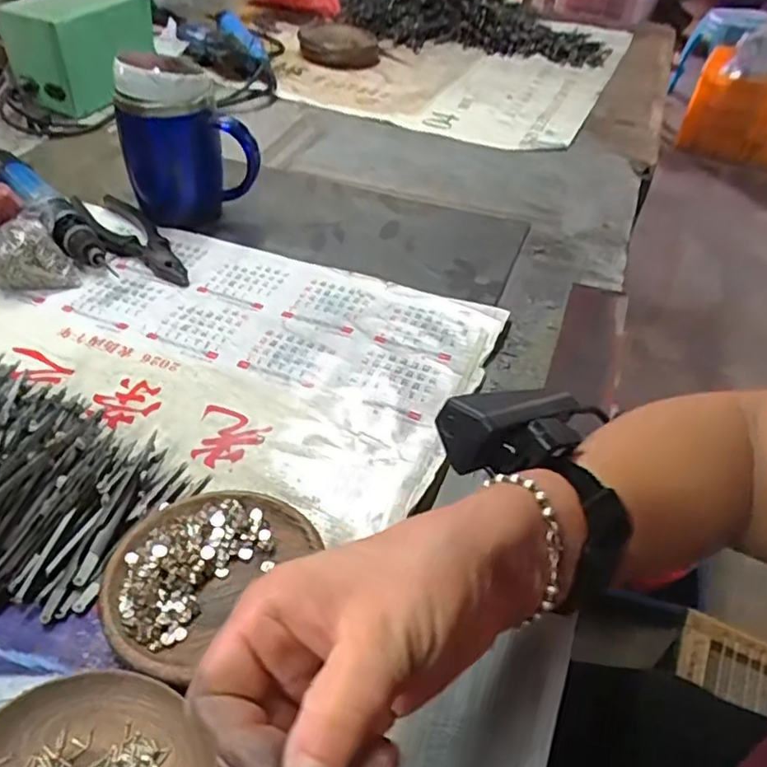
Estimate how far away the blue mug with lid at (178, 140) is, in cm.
58.7
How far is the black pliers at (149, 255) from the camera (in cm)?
57.8
